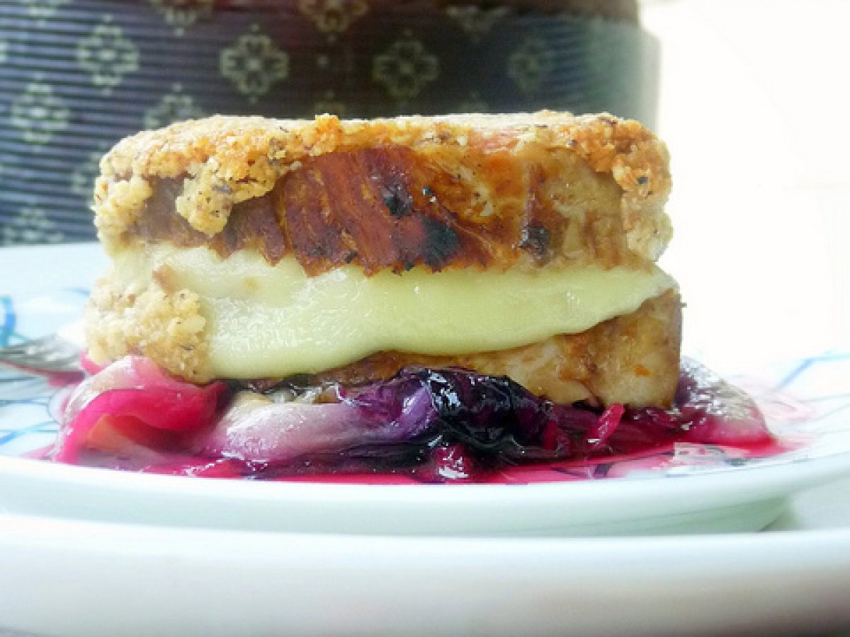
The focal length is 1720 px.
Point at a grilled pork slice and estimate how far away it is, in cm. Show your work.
Pixel: (396, 190)
Edges: (98, 190), (668, 190)
Apparent span = 668 - 98 = 570 px
True span ≈ 7.7 cm
Depth = focal length · true span / apparent span = 1720 · 7.7 / 570 = 23.2 cm
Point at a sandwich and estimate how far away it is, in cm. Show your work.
Pixel: (384, 301)
Edges: (88, 306), (675, 290)
Apparent span = √((675 - 88)² + (306 - 290)²) = 587 px
True span ≈ 8.0 cm
Depth = focal length · true span / apparent span = 1720 · 8.0 / 587 = 23.4 cm
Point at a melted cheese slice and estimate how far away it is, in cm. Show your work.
Pixel: (377, 306)
Edges: (114, 272), (675, 285)
Apparent span = √((675 - 114)² + (285 - 272)²) = 561 px
True span ≈ 7.7 cm
Depth = focal length · true span / apparent span = 1720 · 7.7 / 561 = 23.6 cm
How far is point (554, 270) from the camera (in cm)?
23.6
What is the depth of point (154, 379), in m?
0.235
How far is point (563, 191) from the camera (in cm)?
23.3
